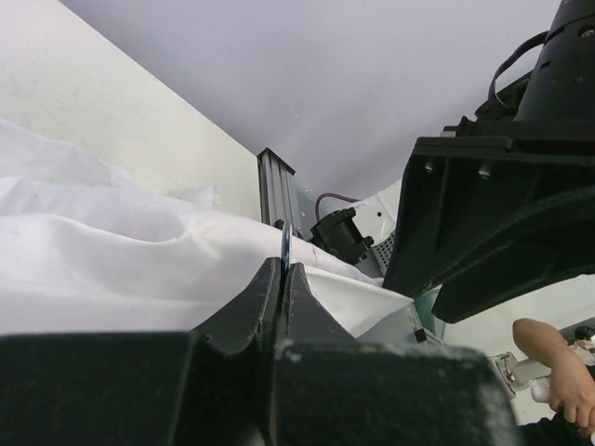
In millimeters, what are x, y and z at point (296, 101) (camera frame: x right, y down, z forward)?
(1, -242, 705)

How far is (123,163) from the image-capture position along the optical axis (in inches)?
16.63

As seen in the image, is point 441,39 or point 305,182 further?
point 305,182

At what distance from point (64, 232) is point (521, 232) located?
0.32m

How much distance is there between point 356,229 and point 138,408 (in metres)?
0.47

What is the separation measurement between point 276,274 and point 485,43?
72.4cm

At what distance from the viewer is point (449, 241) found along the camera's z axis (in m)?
0.17

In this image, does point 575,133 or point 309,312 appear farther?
point 575,133

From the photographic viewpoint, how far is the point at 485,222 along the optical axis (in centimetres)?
16.0

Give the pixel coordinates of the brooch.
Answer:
(285, 243)

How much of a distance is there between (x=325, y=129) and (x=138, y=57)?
1.209 ft

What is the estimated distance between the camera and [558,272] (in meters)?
0.19

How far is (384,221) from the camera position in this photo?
18.86 inches

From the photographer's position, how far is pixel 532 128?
0.15 metres

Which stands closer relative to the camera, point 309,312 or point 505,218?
point 309,312

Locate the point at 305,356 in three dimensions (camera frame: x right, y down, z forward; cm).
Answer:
(0.1, 1.1, 3.2)

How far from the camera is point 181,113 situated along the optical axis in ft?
1.94

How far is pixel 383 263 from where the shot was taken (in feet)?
2.99
